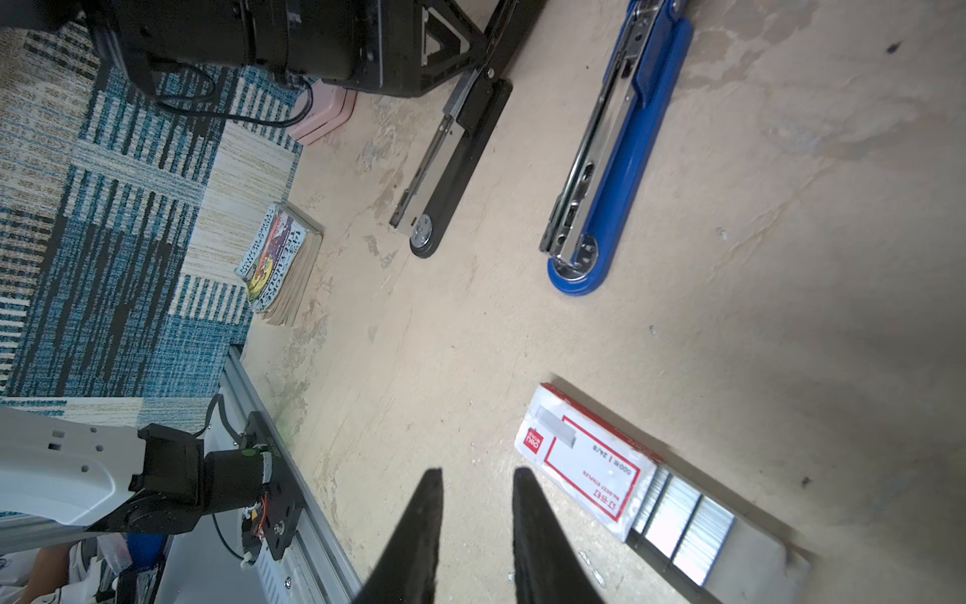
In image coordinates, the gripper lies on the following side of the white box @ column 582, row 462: left.
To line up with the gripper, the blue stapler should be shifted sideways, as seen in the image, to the left.
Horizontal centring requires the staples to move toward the left.
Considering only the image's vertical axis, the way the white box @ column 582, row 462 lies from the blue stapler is down.
